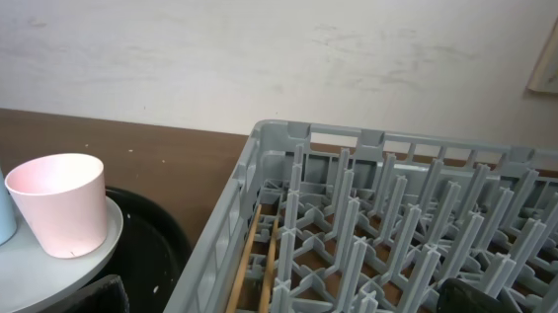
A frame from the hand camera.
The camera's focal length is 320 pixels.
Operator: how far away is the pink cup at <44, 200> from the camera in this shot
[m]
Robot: about 0.264 metres
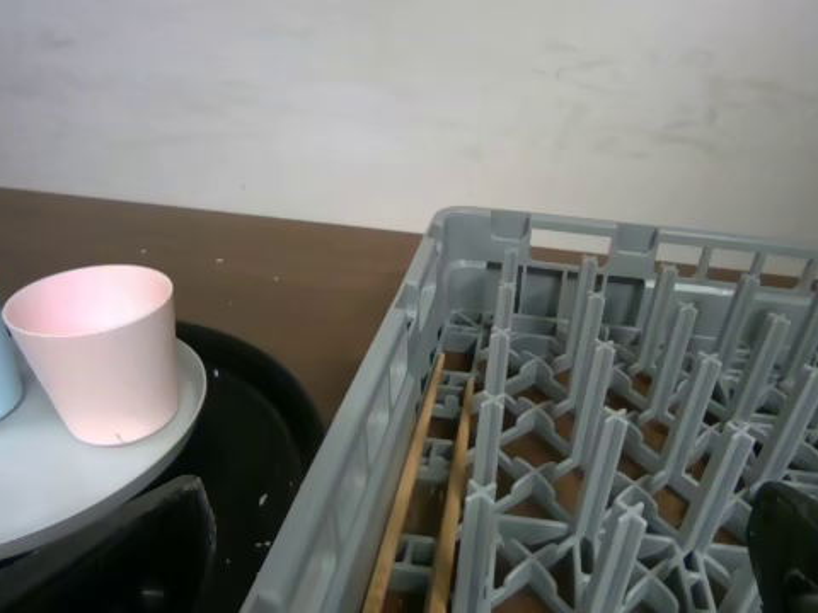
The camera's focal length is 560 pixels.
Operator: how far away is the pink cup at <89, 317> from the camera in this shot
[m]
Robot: about 0.320 metres
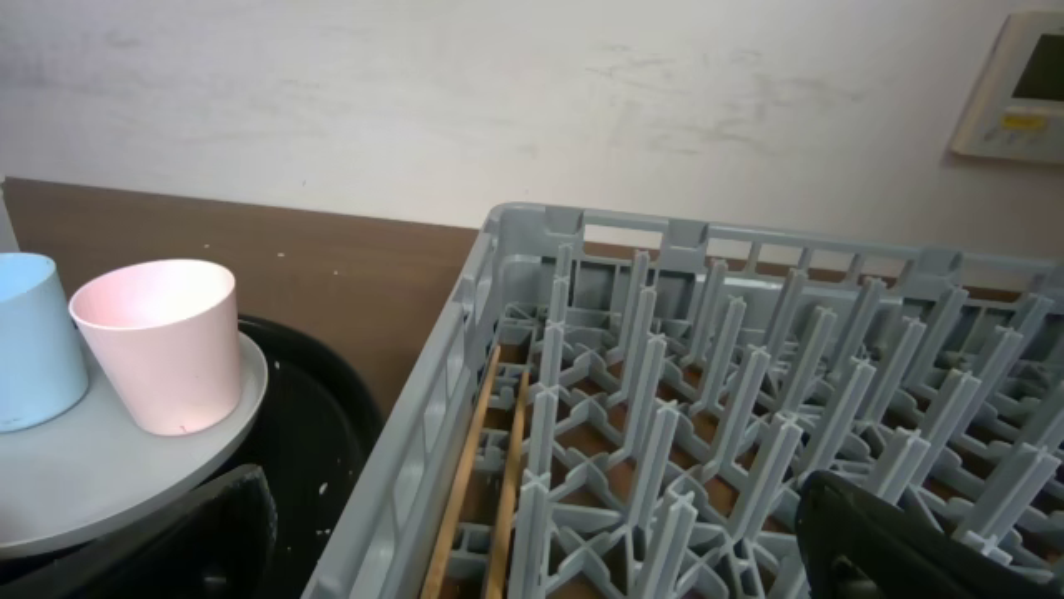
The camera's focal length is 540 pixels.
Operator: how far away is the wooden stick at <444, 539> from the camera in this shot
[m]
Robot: about 0.253 metres
